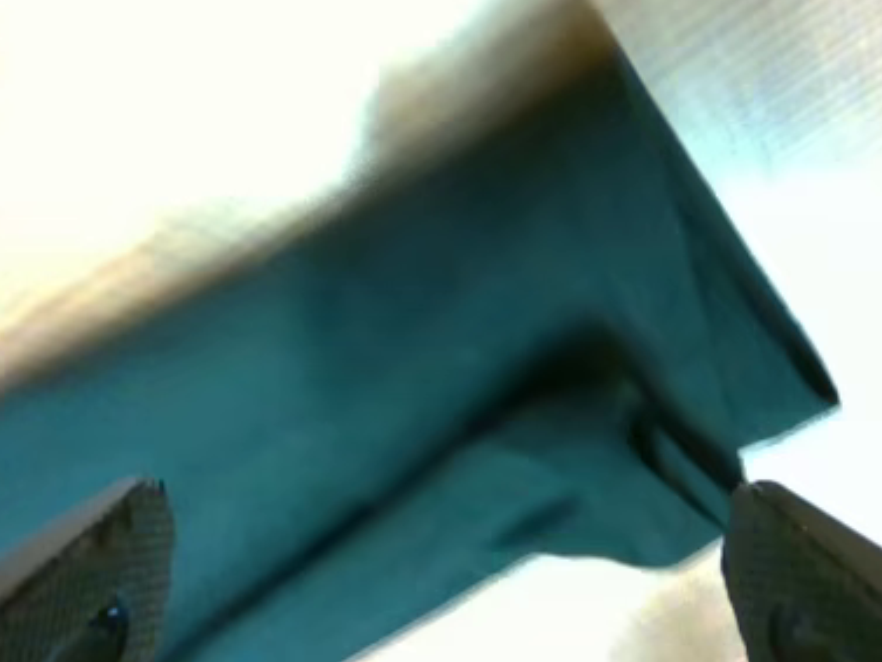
[request] The gripper tips — how far from the dark fabric at (431, 405)? Round it. Use a full sentence.
[reply] The gap from the gripper tips to the dark fabric at (431, 405) is around 12 centimetres.
